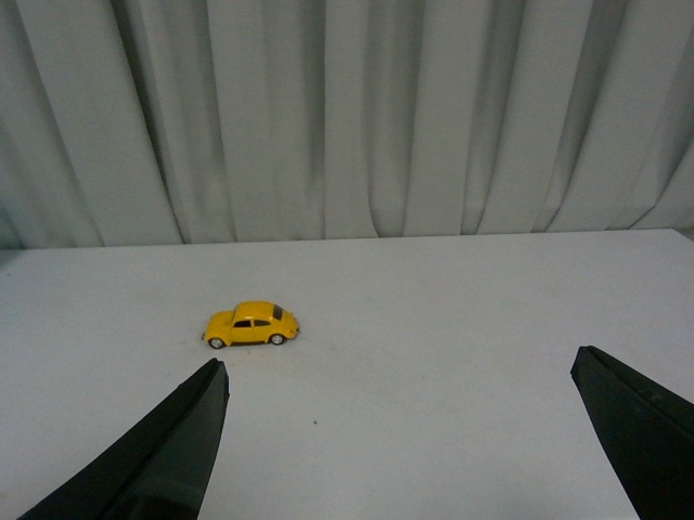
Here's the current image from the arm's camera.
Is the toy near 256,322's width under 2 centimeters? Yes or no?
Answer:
No
